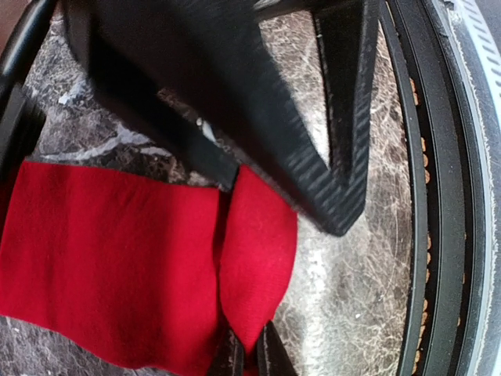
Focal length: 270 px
(1) Should the sock at pixel (117, 275) go left or right if it is to be horizontally centred in this photo?
Solution: right
(2) In what sideways direction, relative to this photo, does the rail at pixel (445, 157) have to be moved to line up with the gripper?
Solution: left
(3) Which vertical direction in the frame gets the sock at pixel (117, 275) over to the rail at pixel (445, 157)?
Solution: up
(4) Moving forward 2.4 cm, would the gripper's fingertips go farther than the rail at pixel (445, 157)?
Solution: no
